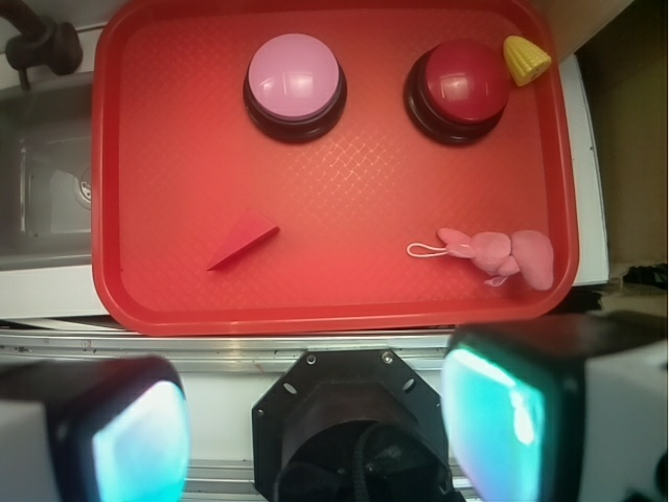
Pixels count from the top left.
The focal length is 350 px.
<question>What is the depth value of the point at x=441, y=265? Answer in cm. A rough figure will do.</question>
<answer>29</answer>
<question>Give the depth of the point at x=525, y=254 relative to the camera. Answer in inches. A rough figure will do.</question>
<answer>11</answer>
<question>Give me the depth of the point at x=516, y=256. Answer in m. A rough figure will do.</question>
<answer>0.27</answer>
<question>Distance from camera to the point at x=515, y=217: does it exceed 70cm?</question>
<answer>no</answer>
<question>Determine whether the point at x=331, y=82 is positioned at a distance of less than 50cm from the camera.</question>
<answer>yes</answer>
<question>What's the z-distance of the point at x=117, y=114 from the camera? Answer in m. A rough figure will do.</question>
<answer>0.29</answer>
